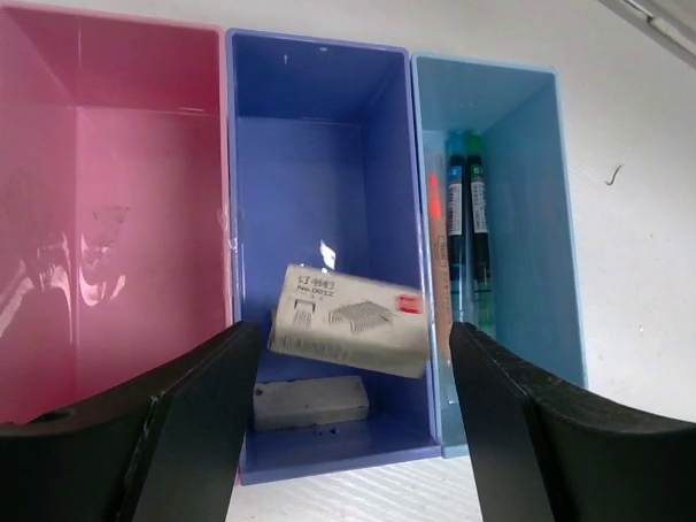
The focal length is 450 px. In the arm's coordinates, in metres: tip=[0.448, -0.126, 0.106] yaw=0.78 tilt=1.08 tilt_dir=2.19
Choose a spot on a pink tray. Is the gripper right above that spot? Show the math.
Pink tray: pixel (116, 246)
Going straight down, the gripper lands at: (311, 341)
Gap right in the image ≈ -0.094 m
Gap up in the image ≈ 0.043 m
Image right, in the arm's axes = (cos(yaw), sin(yaw)) = (cos(0.78), sin(0.78)) = (0.711, 0.703)
Image up, in the arm's axes = (-sin(yaw), cos(yaw)) = (-0.703, 0.711)
Move = gap right × image right + gap up × image up = -0.094 × (0.711, 0.703) + 0.043 × (-0.703, 0.711) = (-0.097, -0.036) m
New position = tip + move = (0.448, -0.126) + (-0.097, -0.036) = (0.351, -0.162) m
Distance to move = √((-0.097)² + (-0.036)²) = 0.103 m
Lined up (within 0.02 m)? 0.103 ≥ 0.02, so no
